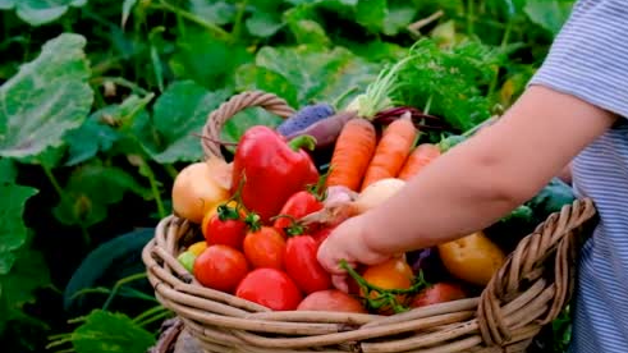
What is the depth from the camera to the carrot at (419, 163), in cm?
161.2
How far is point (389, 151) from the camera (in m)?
1.637
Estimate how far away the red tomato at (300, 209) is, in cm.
140.4
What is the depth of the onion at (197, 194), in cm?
153.7
